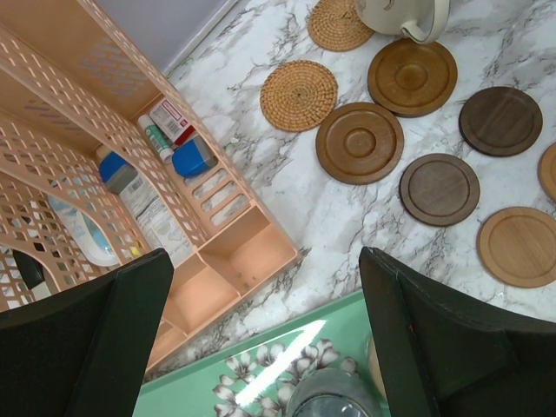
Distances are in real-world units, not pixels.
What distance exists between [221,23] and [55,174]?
333mm

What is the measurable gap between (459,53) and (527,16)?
92 mm

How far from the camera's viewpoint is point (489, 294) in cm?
37.4

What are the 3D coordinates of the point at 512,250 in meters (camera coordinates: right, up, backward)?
(0.256, -0.041, -0.373)

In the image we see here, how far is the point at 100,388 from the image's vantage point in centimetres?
9.1

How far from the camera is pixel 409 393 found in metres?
0.095

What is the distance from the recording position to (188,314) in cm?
41.4

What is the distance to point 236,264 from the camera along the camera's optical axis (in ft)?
1.439

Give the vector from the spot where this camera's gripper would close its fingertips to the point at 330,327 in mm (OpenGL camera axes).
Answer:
(65, -115, -249)

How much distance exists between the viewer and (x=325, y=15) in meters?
0.485

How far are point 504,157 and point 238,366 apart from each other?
403mm

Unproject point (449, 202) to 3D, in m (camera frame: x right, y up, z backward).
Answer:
(0.197, 0.012, -0.397)

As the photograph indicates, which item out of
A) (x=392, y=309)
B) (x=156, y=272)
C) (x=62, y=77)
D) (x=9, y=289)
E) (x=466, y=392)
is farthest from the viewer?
(x=9, y=289)

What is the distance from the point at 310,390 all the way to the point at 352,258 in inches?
6.24

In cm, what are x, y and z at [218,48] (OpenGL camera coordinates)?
(-9.6, 25.2, -51.7)

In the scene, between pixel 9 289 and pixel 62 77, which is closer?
pixel 62 77

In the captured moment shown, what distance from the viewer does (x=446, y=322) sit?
7.3cm

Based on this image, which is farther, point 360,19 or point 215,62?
point 215,62

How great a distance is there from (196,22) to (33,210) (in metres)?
0.364

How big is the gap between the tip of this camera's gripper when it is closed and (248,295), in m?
0.269

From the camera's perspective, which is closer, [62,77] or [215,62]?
[62,77]

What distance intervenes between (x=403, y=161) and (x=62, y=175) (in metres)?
0.409

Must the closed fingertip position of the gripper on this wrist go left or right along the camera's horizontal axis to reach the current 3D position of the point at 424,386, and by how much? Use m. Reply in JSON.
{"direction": "right", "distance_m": 0.043}

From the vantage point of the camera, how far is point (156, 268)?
133mm

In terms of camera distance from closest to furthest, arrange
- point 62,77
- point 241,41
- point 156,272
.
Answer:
point 156,272 → point 62,77 → point 241,41

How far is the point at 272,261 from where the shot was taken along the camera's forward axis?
16.89 inches

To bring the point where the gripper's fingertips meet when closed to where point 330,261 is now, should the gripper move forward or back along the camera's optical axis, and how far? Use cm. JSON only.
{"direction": "forward", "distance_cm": 26.9}
